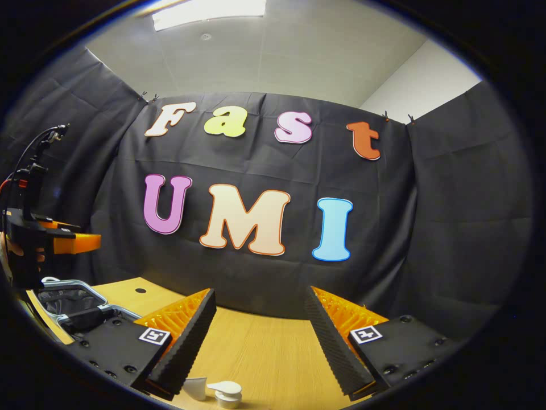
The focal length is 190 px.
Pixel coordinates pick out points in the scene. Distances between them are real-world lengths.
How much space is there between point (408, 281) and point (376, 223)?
0.40 meters

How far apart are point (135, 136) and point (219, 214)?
0.86 m

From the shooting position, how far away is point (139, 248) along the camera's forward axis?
71.8 centimetres

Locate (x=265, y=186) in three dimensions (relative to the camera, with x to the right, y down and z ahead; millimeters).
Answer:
(-34, -93, 800)

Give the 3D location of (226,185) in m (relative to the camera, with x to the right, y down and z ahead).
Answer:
(-0.206, -0.100, 0.785)

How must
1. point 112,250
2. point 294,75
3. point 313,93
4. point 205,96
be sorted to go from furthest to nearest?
point 313,93 > point 294,75 > point 205,96 > point 112,250

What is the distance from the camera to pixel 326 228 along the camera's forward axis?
752 millimetres

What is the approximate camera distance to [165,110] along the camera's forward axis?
90.8 centimetres

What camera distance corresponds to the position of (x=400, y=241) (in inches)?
28.65

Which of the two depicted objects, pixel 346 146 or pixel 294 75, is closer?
pixel 346 146

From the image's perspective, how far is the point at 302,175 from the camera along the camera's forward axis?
2.689 feet

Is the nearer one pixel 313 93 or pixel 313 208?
pixel 313 208

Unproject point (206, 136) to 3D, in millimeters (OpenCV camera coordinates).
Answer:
(-344, -414, 850)

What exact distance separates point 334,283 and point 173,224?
2.553ft

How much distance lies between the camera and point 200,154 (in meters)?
0.82

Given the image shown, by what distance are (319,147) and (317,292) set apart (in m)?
0.85

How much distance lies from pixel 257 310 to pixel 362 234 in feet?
2.01

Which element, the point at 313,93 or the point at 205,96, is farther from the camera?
the point at 313,93

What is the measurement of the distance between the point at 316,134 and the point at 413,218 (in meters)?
0.72

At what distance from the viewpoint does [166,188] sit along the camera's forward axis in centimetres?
76.3

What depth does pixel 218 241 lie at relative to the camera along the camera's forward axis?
2.403ft

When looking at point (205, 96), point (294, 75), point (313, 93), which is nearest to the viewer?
point (205, 96)

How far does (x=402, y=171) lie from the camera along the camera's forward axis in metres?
0.80
